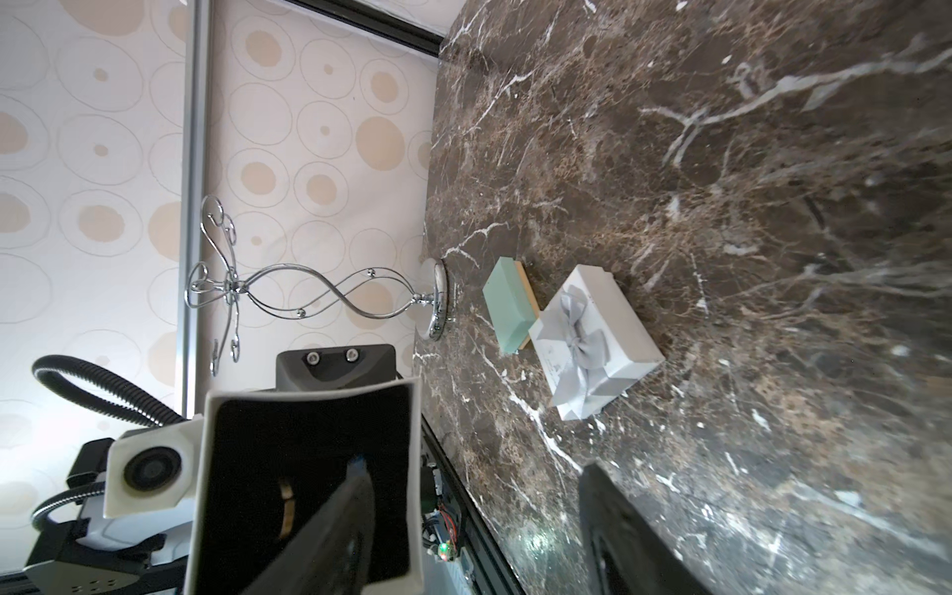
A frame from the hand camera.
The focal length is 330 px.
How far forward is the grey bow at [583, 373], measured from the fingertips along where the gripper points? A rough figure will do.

~11 centimetres

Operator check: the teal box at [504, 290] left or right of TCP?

right

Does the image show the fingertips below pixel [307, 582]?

no

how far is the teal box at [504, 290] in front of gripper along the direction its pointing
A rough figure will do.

~24 centimetres

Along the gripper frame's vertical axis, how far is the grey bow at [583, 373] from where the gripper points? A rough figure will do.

5 centimetres down

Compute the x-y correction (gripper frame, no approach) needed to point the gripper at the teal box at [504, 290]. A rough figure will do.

3 centimetres right, 6 centimetres down

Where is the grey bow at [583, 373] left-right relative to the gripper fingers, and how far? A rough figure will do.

7 centimetres right

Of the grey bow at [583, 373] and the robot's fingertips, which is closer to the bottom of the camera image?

the robot's fingertips

